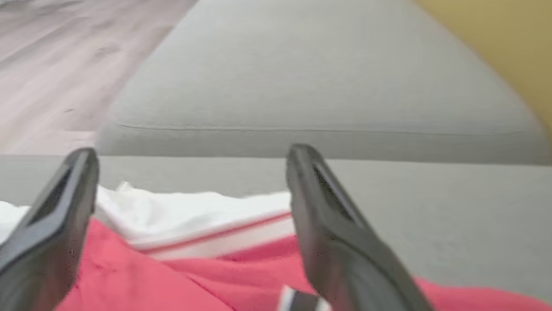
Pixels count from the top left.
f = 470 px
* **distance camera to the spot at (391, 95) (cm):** 59.0
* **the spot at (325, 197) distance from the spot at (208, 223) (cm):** 18.9
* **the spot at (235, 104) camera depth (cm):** 58.0
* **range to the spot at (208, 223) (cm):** 27.4
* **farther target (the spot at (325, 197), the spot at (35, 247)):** spot at (325, 197)
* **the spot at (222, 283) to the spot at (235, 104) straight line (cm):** 38.0
